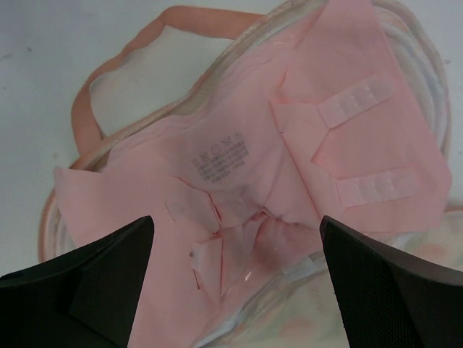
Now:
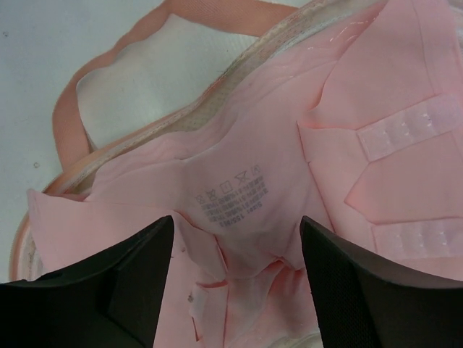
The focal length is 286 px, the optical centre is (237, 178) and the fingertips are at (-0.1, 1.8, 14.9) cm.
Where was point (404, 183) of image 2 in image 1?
[358, 144]
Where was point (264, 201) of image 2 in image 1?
[246, 160]
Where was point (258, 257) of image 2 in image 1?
[244, 206]
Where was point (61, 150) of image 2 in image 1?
[78, 139]
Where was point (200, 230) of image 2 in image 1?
[196, 190]
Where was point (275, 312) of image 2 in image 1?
[263, 256]
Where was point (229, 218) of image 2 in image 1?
[219, 174]
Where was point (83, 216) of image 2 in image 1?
[101, 186]
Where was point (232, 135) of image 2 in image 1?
[217, 108]
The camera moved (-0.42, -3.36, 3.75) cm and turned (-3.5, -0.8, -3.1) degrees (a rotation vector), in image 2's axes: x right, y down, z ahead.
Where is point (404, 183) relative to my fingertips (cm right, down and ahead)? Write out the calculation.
In image 1: (358, 144)
Lens distortion: small
With the camera's turn undone = (358, 144) rotated by (3.5, 0.8, 3.1) degrees = (366, 133)
Shift in y = 133 − 183 = -50 px
Pixels from centre = 133 − 178 = -45 px
Depth = (focal length × move down − pixels from centre × move ahead) / shift = (286 × (-3.36) − (-45) × 3.75) / (-50) = (-960.96 − (-168.75)) / (-50) = -792.21 / (-50) = 15.8 cm
Right of the camera ≈ 9.4 cm
Down from the camera ≈ 0.3 cm
From the fingertips = (right, down, depth) − fingertips = (9.4, 0.3, 15.8) − (-0.1, 1.8, 14.9) = (9.5, -1.5, 0.9) cm
Between the fingers? no
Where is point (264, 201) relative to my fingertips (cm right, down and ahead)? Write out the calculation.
In image 1: (246, 160)
Lens distortion: small
With the camera's turn undone = (246, 160) rotated by (3.5, 0.8, 3.1) degrees = (252, 143)
Shift in y = 143 − 201 = -58 px
Pixels from centre = 143 − 178 = -35 px
Depth = (focal length × move down − pixels from centre × move ahead) / shift = (286 × (-3.36) − (-35) × 3.75) / (-58) = (-960.96 − (-131.25)) / (-58) = -829.71 / (-58) = 14.3 cm
Right of the camera = (x − centre x) × depth / focal length = (264 − 237) × 14.3 / 286 = 1.4 cm
Down from the camera = (y − centre y) × depth / focal length = (201 − 178) × 14.3 / 286 = 1.2 cm
From the fingertips = (right, down, depth) − fingertips = (1.4, 1.2, 14.3) − (-0.1, 1.8, 14.9) = (1.5, -0.6, -0.6) cm
Between the fingers? yes
